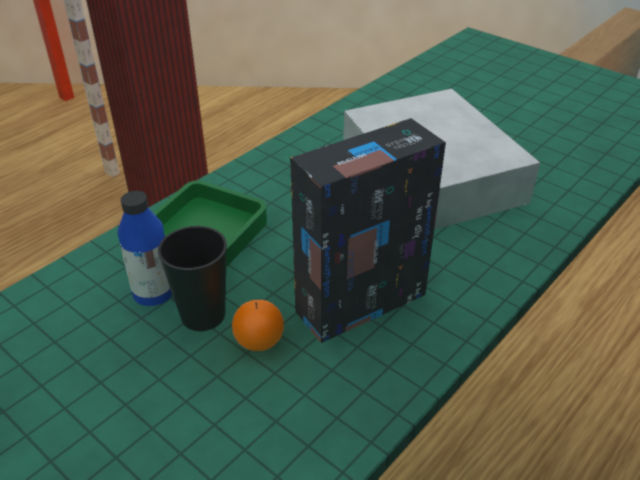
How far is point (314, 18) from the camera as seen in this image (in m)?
3.002

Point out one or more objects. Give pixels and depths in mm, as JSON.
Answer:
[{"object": "bottle", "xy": [142, 250], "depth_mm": 815}, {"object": "cup", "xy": [197, 283], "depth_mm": 777}]

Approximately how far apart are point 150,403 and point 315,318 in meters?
0.209

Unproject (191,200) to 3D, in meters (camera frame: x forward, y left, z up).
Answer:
(1.043, 0.195, 0.060)

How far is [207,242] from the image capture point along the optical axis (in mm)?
827

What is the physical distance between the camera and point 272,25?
3.029m

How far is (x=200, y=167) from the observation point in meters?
2.341

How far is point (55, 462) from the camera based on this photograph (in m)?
0.701

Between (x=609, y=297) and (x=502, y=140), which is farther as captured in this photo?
(x=609, y=297)

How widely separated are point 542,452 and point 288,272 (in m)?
1.102

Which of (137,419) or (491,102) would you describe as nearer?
(137,419)

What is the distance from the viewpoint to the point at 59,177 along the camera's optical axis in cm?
264.3

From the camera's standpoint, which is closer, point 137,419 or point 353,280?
point 137,419

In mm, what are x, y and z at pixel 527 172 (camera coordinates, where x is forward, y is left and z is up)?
(996, -301, 98)

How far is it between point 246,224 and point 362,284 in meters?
0.228

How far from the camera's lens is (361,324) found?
0.847 metres

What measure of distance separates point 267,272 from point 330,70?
2.383 meters

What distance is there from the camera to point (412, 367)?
0.796 m
